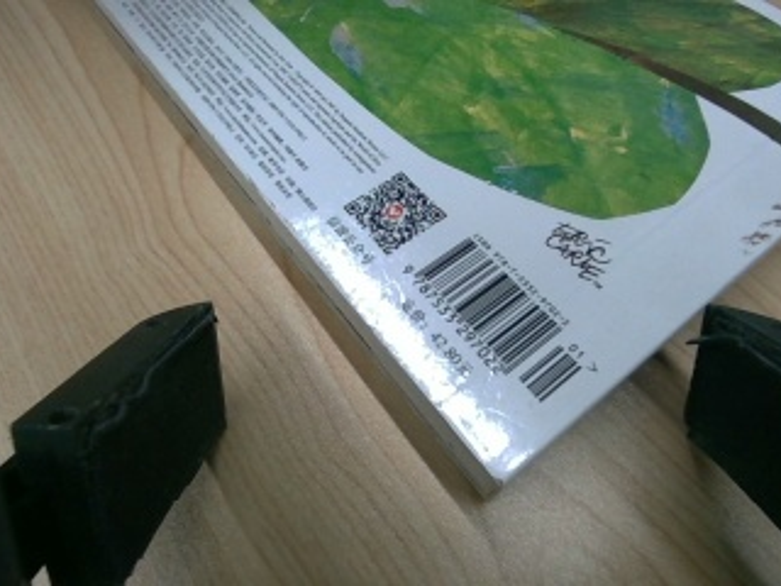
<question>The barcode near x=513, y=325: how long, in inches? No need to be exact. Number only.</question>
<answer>1</answer>
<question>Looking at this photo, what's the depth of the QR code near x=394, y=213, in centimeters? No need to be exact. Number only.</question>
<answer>10</answer>
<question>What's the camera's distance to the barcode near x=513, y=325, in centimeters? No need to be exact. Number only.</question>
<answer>9</answer>
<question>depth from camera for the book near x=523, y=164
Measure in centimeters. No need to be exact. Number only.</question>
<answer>11</answer>
